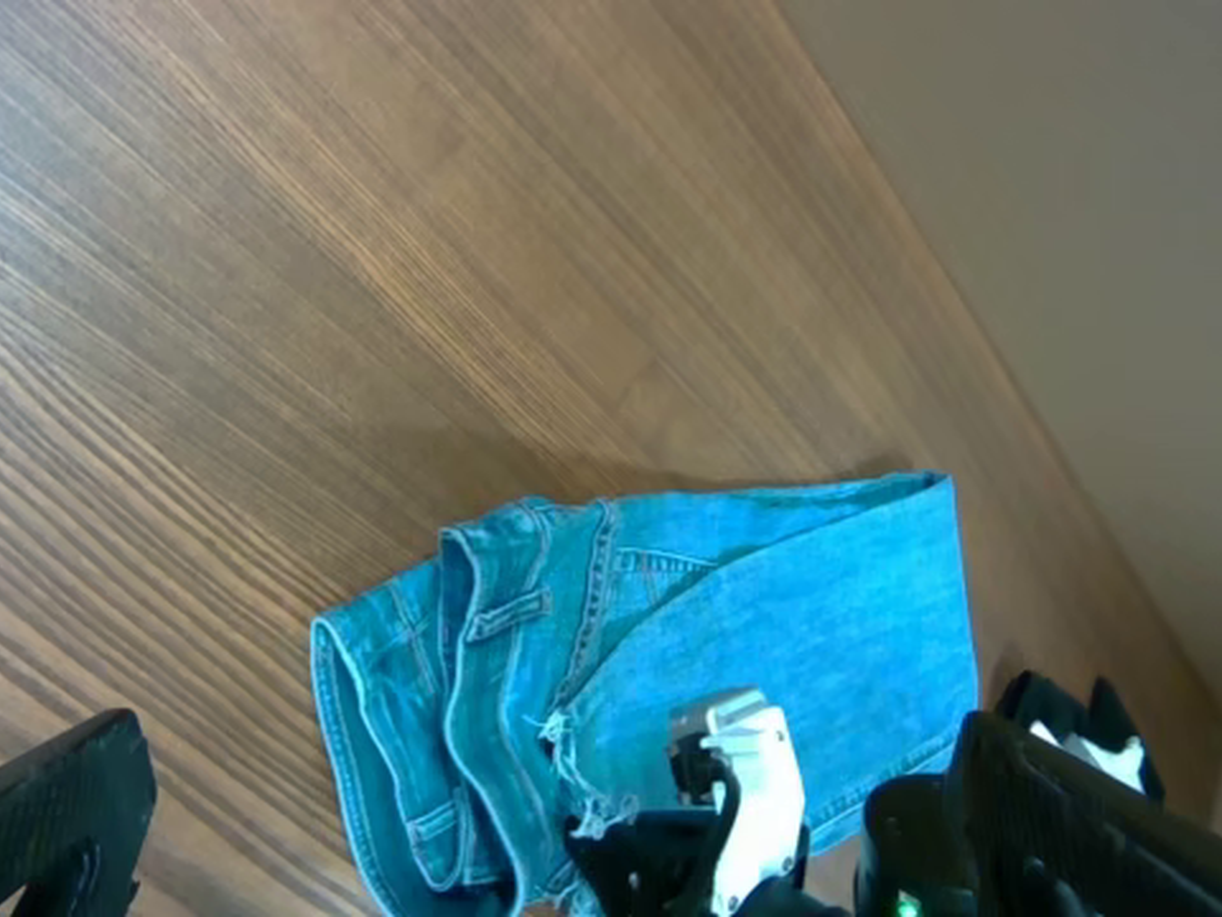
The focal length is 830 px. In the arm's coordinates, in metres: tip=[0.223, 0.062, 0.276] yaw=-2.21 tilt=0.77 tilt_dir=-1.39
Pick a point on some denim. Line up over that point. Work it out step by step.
Denim: at (507, 671)
Where the gripper would land: (163, 583)
Offset right in the image ≈ 0.158 m
Offset up in the image ≈ -0.047 m
Image right, in the arm's axes = (cos(yaw), sin(yaw)) = (cos(-2.21), sin(-2.21)) = (-0.597, -0.803)
Image up, in the arm's axes = (-sin(yaw), cos(yaw)) = (0.803, -0.597)
Move = offset right × image right + offset up × image up = 0.158 × (-0.597, -0.803) + (-0.047) × (0.803, -0.597) = (-0.132, -0.099) m
Goal = tip + move = (0.223, 0.062) + (-0.132, -0.099) = (0.091, -0.037) m
Length of the move = √((-0.132)² + (-0.099)²) = 0.165 m
Lined up to begin with (within 0.02 m)? 0.165 ≥ 0.02, so no
